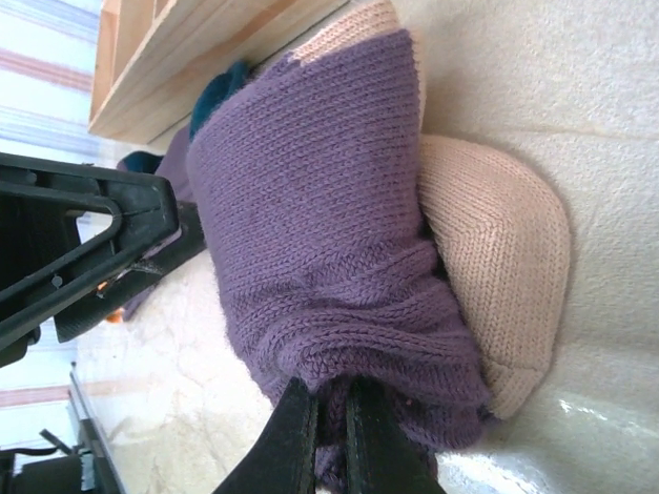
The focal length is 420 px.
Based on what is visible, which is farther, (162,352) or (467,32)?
(162,352)

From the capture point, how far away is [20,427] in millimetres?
630

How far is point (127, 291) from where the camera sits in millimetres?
168

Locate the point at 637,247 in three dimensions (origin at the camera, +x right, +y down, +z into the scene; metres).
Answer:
(0.058, 0.000, 0.077)

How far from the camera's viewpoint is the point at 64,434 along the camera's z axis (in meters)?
0.659

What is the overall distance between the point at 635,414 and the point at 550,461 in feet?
0.067

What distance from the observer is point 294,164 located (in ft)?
0.277

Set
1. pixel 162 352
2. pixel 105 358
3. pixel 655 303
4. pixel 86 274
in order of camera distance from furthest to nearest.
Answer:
pixel 105 358, pixel 162 352, pixel 86 274, pixel 655 303

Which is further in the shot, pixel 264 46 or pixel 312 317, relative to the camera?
pixel 264 46

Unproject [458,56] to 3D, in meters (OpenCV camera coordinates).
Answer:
(0.036, -0.052, 0.113)

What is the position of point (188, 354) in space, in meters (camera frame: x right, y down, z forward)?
(-0.088, 0.067, 0.257)

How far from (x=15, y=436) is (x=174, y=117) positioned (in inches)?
24.42

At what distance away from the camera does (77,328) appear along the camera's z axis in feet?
0.560

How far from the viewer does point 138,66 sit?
223mm

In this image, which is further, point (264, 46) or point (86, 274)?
point (264, 46)

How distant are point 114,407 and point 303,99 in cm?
43.6

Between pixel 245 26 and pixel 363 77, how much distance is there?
0.118 metres

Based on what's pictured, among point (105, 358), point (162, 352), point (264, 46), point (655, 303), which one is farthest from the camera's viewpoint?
point (105, 358)

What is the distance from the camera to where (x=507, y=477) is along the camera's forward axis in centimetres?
9.3

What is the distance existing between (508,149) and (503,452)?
71 mm

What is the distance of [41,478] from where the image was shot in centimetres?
39.4

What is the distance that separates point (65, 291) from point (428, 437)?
0.095 meters

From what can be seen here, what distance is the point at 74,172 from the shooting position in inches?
4.04
